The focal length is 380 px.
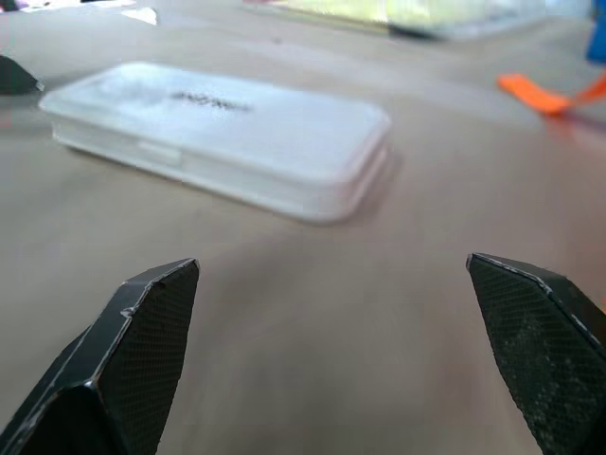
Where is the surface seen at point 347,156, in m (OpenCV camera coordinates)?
(0.023, -0.032, 0.172)

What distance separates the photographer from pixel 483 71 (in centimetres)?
33.9

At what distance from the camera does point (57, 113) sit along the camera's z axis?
0.651ft

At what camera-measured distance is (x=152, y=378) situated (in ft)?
0.231

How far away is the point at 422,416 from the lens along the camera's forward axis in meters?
0.090

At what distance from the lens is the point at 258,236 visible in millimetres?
158

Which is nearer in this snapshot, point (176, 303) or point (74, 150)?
point (176, 303)

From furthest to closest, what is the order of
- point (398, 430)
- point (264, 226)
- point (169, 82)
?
point (169, 82) > point (264, 226) > point (398, 430)

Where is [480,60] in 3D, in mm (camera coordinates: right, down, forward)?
(182, -166, 368)

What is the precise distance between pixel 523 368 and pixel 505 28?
0.535 m

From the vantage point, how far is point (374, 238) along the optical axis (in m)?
0.159

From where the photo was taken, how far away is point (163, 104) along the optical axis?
0.204 m

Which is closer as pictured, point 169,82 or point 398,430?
point 398,430

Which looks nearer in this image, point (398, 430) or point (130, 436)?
point (130, 436)

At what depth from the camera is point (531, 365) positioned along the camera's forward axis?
74 millimetres

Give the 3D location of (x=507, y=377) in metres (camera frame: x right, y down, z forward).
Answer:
(0.047, 0.034, 0.082)

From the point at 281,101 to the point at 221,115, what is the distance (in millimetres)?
38

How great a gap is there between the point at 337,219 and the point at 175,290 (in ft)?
0.319

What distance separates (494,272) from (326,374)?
52 millimetres

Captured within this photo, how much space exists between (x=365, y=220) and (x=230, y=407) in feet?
0.338

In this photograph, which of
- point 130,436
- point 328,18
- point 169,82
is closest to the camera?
point 130,436

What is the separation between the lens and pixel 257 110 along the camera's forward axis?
204 mm

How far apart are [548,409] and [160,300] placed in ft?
0.254
